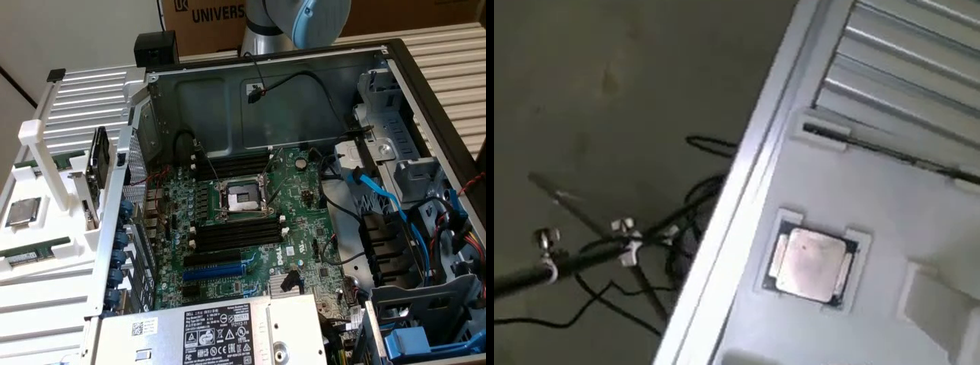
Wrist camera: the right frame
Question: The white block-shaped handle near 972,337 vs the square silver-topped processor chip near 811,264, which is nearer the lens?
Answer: The white block-shaped handle

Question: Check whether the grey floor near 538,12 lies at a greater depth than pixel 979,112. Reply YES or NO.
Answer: YES

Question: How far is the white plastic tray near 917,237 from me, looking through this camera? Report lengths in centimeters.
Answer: About 35 centimeters

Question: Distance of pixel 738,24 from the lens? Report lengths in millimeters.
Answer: About 1241 millimeters

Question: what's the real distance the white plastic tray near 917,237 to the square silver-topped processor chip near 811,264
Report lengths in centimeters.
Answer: About 8 centimeters

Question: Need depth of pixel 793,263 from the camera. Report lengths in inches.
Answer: About 13 inches

